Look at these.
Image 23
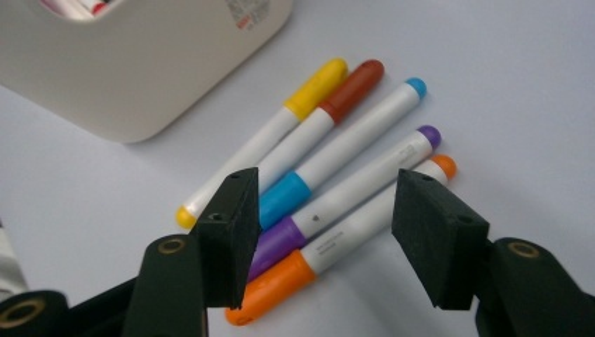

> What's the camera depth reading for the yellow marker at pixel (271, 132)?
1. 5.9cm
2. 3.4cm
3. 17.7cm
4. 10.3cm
3
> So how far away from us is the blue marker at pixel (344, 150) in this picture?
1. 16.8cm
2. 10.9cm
1
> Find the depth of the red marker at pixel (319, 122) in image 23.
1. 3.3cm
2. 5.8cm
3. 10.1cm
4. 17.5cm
4
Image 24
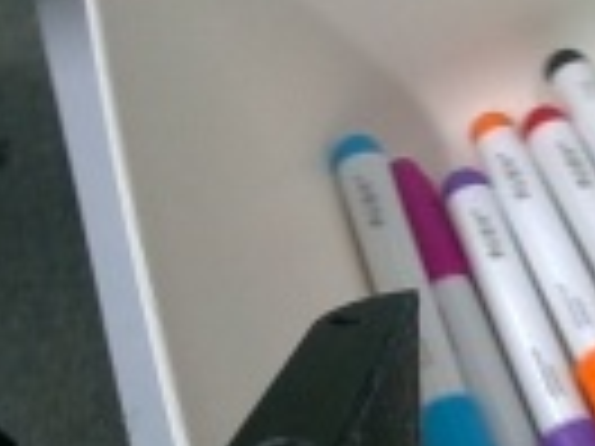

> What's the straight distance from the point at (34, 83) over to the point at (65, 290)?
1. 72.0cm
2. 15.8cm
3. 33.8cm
3
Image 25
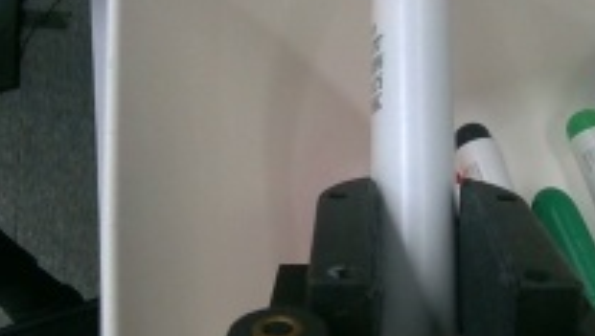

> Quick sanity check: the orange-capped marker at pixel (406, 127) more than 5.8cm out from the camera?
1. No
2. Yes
2
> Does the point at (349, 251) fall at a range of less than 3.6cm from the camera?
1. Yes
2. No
2
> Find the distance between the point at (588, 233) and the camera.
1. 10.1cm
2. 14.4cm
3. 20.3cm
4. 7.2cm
3
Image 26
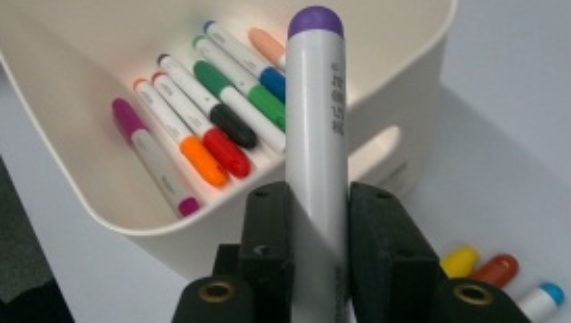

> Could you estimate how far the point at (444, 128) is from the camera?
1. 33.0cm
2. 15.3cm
1
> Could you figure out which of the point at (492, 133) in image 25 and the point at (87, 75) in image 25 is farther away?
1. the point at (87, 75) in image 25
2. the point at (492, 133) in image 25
1
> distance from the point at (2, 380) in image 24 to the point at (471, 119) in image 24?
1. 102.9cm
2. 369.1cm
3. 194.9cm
1
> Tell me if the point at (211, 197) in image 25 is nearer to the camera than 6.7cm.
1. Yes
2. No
2
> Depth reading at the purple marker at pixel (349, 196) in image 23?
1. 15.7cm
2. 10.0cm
1
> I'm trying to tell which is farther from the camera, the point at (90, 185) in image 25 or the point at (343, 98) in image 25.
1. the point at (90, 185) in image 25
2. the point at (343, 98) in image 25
1
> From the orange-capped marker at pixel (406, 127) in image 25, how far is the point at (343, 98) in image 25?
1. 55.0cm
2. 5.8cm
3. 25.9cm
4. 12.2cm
4
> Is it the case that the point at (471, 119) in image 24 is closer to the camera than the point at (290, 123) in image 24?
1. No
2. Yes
1
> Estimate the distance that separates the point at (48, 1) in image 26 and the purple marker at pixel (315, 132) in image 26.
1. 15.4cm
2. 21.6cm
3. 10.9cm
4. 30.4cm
4
